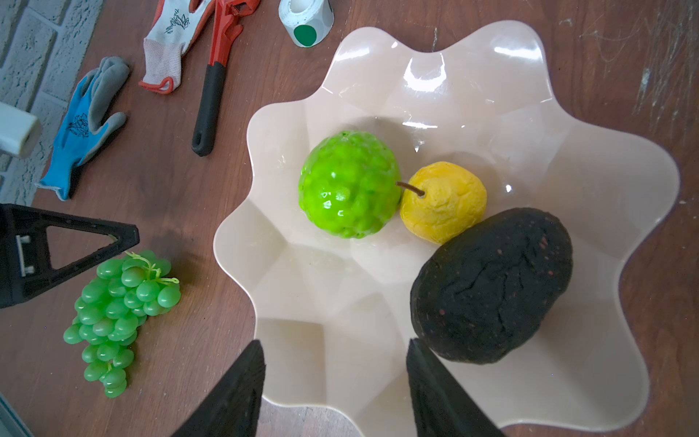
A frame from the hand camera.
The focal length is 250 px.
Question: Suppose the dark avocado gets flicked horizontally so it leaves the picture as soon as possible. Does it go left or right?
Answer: Right

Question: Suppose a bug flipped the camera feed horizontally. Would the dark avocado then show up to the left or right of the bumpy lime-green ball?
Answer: Left

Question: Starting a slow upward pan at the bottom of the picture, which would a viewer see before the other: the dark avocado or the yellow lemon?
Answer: The dark avocado

